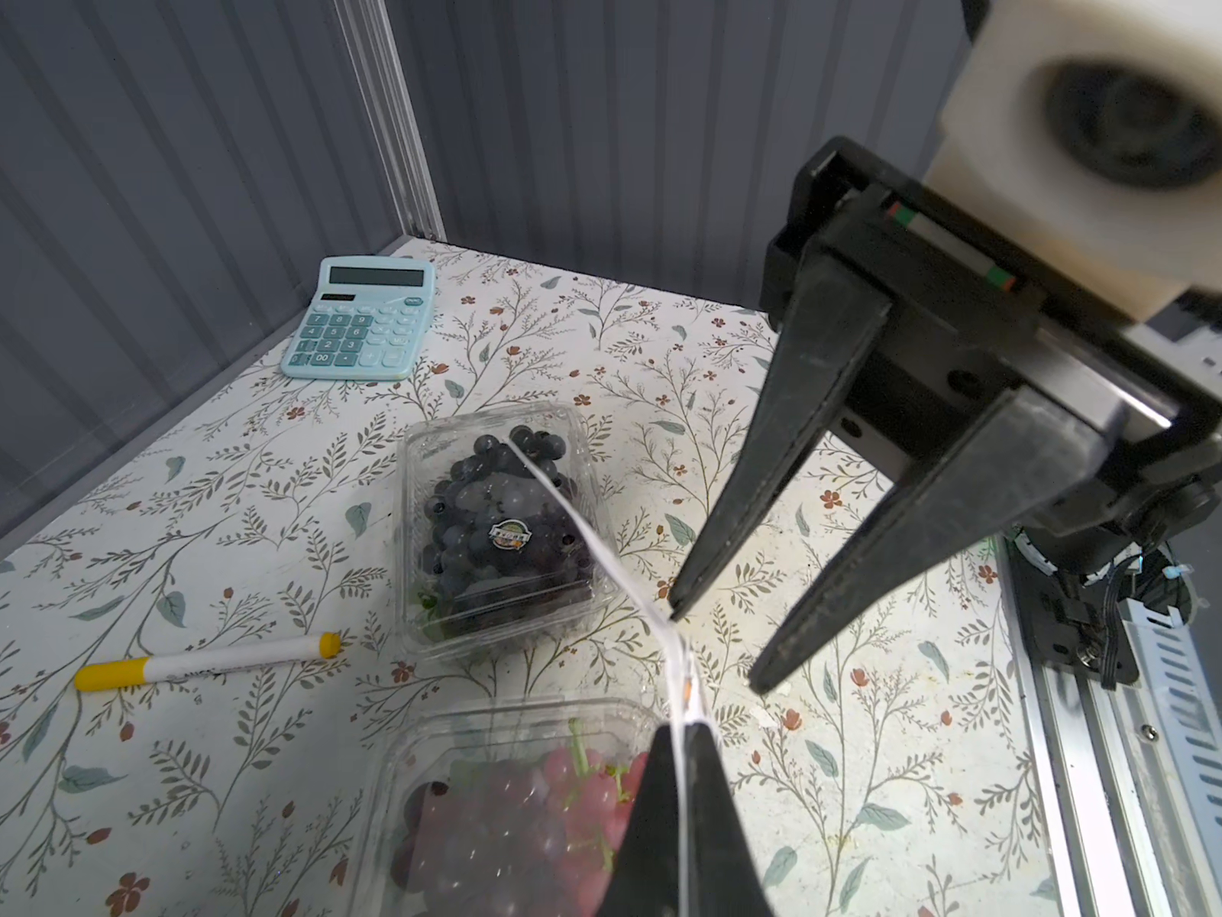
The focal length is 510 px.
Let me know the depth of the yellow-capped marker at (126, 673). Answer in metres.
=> 0.31 m
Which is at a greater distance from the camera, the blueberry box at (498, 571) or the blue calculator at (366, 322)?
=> The blue calculator
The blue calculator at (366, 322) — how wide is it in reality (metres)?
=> 0.13 m
